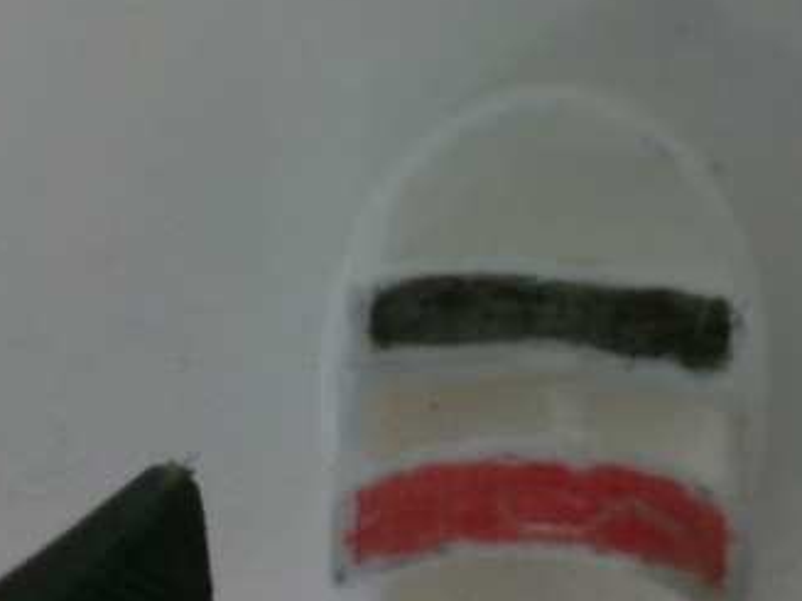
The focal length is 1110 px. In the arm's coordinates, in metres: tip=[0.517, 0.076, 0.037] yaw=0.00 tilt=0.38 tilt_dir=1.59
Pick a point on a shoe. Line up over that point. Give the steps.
Shoe: at (540, 413)
Where the gripper would land: (529, 565)
Error right in the image ≈ 0.001 m
Error up in the image ≈ 0.016 m
Image right, in the arm's axes = (cos(yaw), sin(yaw)) = (cos(0.00), sin(0.00)) = (1.000, 0.000)
Image up, in the arm's axes = (-sin(yaw), cos(yaw)) = (0.000, 1.000)
Move = error right × image right + error up × image up = 0.001 × (1.000, 0.000) + 0.016 × (0.000, 1.000) = (0.001, 0.016) m
Target = tip + move = (0.517, 0.076) + (0.001, 0.016) = (0.518, 0.092) m
Length of the move = √(0.001² + 0.016²) = 0.016 m
Lined up before the move (within 0.02 m)? 0.016 < 0.02, so yes
